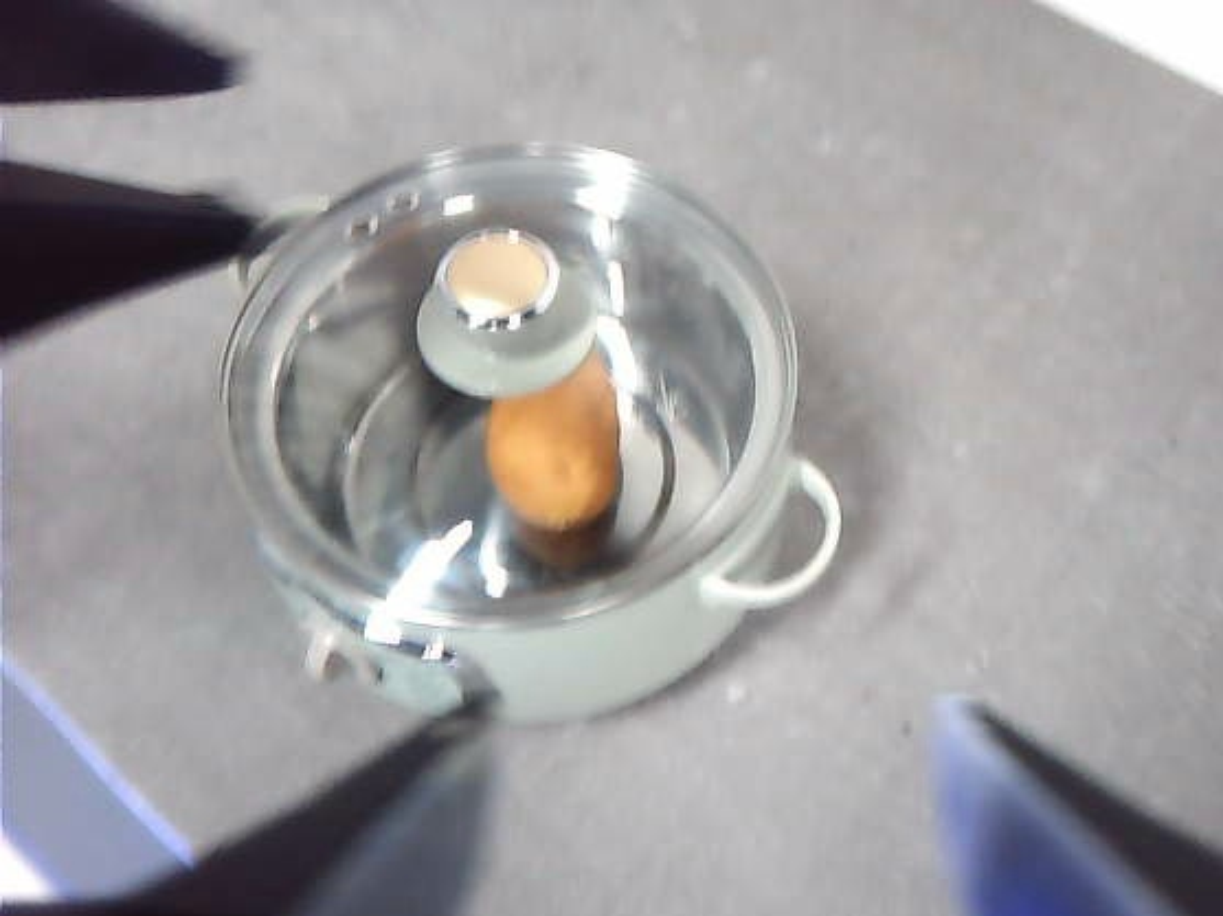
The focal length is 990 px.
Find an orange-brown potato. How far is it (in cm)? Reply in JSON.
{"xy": [554, 438], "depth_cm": 44.1}
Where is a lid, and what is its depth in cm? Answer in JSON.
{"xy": [554, 258], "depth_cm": 37.4}
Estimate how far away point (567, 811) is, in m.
0.47
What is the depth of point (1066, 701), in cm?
50.1
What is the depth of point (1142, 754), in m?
0.49
